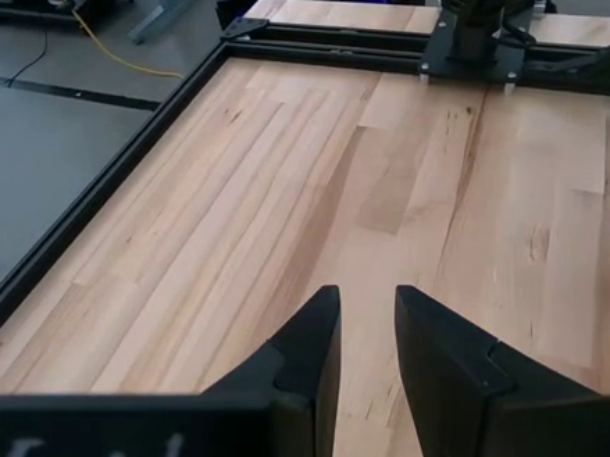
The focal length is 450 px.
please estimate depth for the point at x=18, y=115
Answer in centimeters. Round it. around 241 centimeters
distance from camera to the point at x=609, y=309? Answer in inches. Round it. around 14 inches
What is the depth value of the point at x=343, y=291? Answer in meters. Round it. around 0.42 meters
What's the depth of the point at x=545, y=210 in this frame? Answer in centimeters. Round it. around 43 centimeters
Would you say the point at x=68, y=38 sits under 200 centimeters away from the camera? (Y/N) N
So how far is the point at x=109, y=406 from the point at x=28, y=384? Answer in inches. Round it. around 18 inches
